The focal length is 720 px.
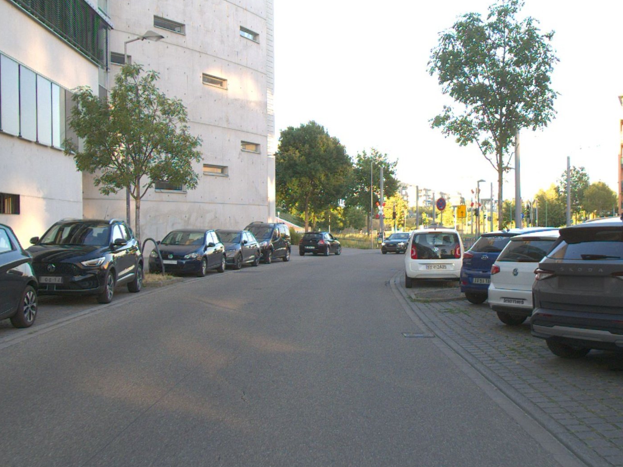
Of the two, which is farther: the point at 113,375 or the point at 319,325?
the point at 319,325

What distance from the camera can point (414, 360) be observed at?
8.82 m

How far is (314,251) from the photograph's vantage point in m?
44.1

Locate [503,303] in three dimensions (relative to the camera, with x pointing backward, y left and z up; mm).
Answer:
(-10944, -2922, -1023)

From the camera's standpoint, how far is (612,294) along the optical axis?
732 centimetres

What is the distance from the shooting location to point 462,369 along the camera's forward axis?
834 centimetres

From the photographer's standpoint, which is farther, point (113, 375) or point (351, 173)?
point (351, 173)

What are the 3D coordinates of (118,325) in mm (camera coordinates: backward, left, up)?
(-11724, 3080, -1405)

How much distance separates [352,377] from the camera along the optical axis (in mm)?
7711

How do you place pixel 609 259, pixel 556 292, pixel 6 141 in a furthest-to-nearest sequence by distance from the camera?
pixel 6 141 > pixel 556 292 > pixel 609 259

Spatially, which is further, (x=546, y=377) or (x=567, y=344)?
(x=567, y=344)

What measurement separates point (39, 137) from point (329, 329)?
20792 mm

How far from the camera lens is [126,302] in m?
15.4

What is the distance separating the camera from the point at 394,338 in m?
10.6

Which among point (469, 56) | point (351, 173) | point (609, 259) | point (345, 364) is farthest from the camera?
point (351, 173)

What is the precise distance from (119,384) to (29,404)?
0.96 m

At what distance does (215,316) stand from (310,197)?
56139 millimetres

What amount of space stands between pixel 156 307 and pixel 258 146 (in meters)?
29.8

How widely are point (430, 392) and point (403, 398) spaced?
422 mm

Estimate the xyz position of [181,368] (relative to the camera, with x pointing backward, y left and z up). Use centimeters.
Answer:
(-823, 146, -145)

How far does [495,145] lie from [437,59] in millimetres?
2628

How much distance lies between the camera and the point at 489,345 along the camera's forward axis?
387 inches

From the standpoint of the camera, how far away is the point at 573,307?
25.2ft
